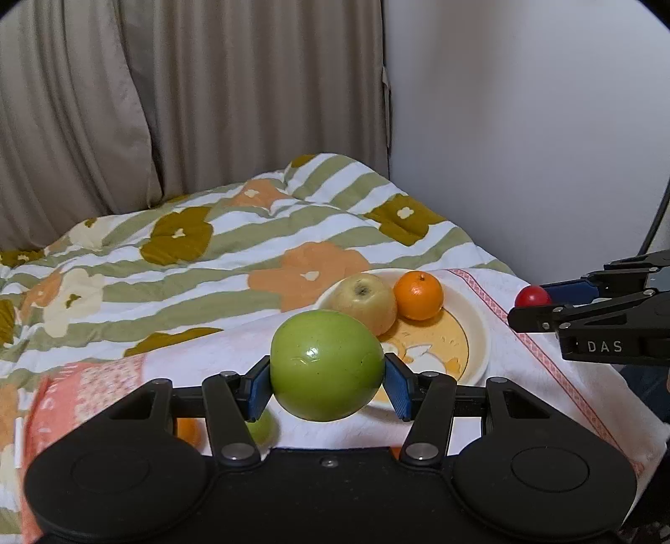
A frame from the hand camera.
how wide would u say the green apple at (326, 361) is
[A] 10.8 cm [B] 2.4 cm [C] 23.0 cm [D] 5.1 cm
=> [D] 5.1 cm
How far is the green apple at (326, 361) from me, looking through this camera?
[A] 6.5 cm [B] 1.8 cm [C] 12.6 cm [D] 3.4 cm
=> [C] 12.6 cm
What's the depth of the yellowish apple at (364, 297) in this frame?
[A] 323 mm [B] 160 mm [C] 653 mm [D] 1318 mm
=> [A] 323 mm
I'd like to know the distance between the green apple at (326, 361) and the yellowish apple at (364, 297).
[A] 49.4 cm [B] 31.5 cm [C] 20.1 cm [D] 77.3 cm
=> [C] 20.1 cm
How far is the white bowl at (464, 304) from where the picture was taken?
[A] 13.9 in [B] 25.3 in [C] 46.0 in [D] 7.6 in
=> [A] 13.9 in
